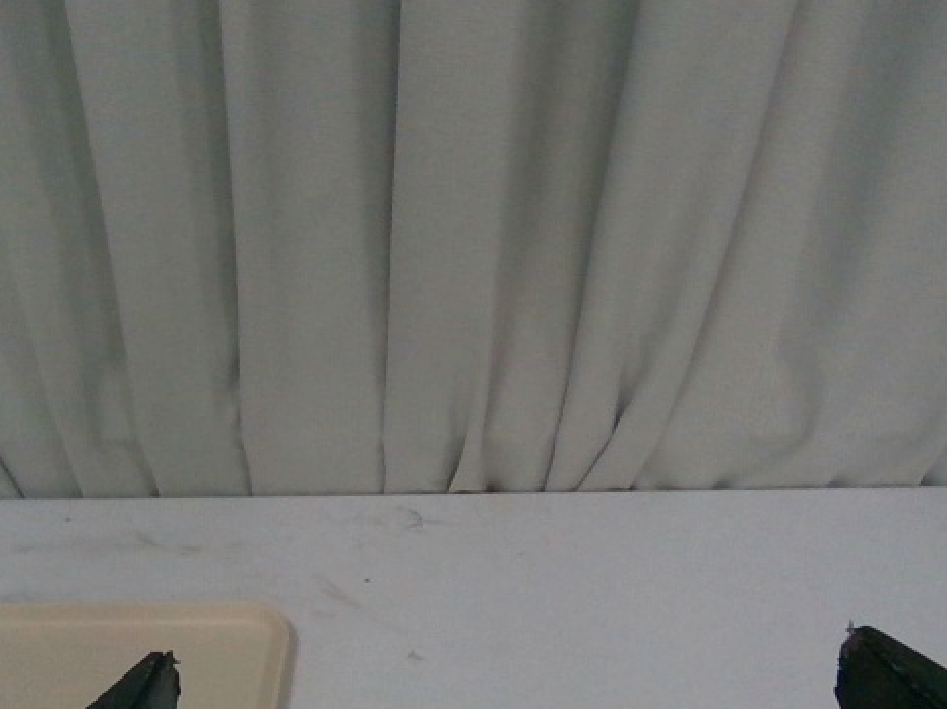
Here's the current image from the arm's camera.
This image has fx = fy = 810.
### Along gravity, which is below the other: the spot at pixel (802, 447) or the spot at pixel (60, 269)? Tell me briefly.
It's the spot at pixel (802, 447).

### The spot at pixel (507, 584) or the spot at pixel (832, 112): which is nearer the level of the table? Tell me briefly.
The spot at pixel (507, 584) is lower.

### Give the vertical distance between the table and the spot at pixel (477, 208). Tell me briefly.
It's 22.3cm up.

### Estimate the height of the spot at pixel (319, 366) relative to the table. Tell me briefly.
Its height is 11.7cm.

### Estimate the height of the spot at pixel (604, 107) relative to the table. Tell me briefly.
It's 27.5cm up.

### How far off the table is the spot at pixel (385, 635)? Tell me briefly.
Its height is 0.0cm.

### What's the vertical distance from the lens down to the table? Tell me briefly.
The camera is at 32.8cm.

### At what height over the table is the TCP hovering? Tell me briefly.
The tips are 25.8cm up.

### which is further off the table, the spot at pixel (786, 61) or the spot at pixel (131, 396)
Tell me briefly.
The spot at pixel (786, 61) is higher.

